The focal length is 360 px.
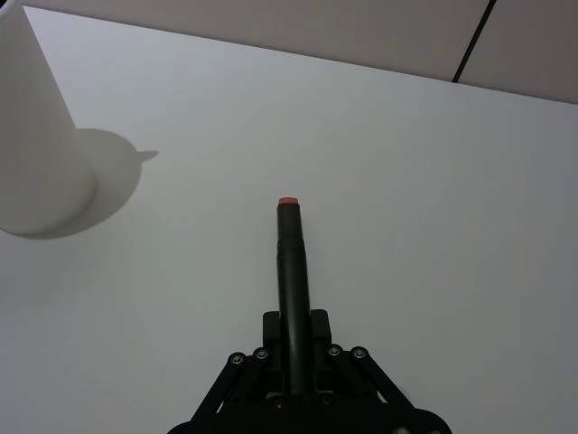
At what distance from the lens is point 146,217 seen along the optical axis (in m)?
0.220

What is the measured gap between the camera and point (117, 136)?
25.6 cm

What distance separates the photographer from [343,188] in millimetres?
241

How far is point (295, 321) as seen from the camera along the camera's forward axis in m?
0.157

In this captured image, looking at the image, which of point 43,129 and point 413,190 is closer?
point 43,129

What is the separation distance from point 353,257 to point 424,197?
0.228 ft

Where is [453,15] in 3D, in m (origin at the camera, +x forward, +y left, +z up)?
(0.258, -0.122, 0.148)

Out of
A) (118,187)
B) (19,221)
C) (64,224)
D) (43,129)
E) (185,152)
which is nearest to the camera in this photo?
(43,129)

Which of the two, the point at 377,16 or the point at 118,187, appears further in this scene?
the point at 377,16

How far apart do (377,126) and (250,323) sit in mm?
174

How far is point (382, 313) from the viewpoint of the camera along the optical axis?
19.9cm

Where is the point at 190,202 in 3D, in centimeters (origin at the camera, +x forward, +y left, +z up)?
(22.8, 6.2, 1.0)

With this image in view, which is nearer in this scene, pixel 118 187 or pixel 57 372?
pixel 57 372

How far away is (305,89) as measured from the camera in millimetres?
287

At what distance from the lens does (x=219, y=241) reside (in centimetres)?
21.4

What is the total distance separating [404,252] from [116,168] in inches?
7.71

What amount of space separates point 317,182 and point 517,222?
0.447ft

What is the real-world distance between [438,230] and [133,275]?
0.188m

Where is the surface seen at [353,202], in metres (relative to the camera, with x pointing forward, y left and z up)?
(0.235, -0.044, 0.010)

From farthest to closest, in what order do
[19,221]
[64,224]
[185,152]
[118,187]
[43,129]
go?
[185,152], [118,187], [64,224], [19,221], [43,129]

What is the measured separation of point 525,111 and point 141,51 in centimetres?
32.5

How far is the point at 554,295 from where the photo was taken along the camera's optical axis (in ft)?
0.691

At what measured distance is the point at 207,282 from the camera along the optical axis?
200 mm
